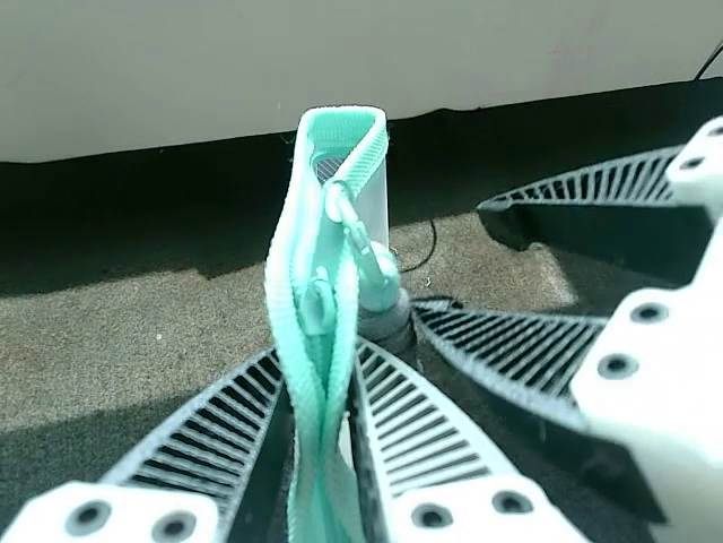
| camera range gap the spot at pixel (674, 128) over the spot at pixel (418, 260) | 11.2 cm. |
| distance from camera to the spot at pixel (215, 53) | 40.1 cm. |
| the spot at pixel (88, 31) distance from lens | 36.0 cm. |
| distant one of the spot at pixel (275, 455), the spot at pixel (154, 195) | The spot at pixel (154, 195). |
